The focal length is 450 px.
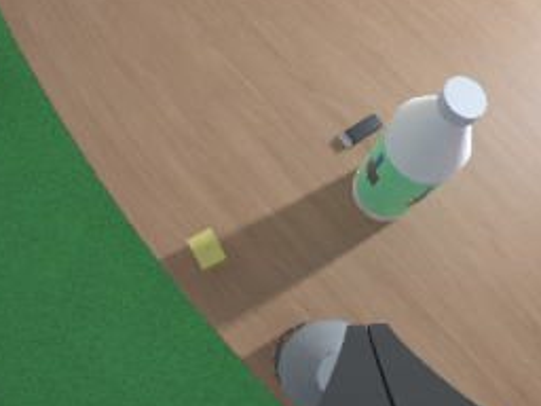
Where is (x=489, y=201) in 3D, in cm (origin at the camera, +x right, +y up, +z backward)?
(23.1, -0.3, -43.3)

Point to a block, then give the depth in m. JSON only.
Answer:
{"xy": [208, 250], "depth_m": 0.385}

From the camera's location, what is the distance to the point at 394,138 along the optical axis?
11.89 inches

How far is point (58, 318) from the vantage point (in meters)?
1.063

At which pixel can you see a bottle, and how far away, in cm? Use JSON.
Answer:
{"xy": [419, 151], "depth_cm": 28.8}

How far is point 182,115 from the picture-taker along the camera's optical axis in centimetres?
44.4

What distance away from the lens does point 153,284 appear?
3.625 ft

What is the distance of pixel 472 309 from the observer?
400mm

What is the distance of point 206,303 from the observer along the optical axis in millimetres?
393

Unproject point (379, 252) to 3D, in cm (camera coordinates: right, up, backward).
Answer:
(10.3, -4.8, -41.3)

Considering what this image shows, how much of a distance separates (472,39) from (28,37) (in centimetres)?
55.5

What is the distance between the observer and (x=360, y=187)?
0.401 metres

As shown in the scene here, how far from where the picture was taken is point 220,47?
1.538ft

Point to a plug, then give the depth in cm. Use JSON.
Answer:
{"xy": [360, 130], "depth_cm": 43.7}
